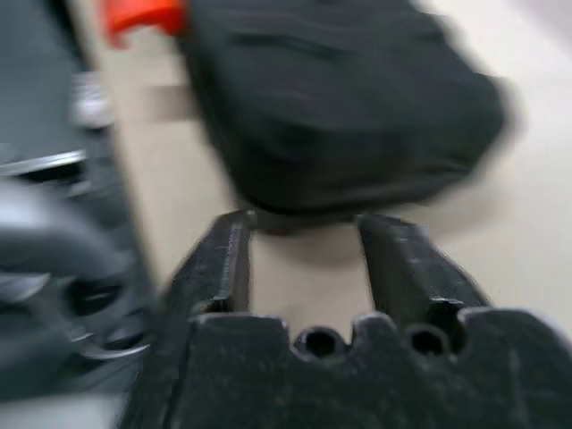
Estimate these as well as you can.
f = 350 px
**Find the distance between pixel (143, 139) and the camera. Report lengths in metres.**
Somewhere near 0.189 m.

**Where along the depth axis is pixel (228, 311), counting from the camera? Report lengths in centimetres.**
The camera is 7.0 cm from pixel (228, 311).

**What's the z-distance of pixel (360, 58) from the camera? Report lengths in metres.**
Its depth is about 0.159 m.

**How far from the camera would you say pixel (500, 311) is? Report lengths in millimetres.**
About 63 mm from the camera.

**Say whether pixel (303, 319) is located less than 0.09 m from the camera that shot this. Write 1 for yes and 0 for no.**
0

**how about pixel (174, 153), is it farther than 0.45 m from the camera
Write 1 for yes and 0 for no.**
0

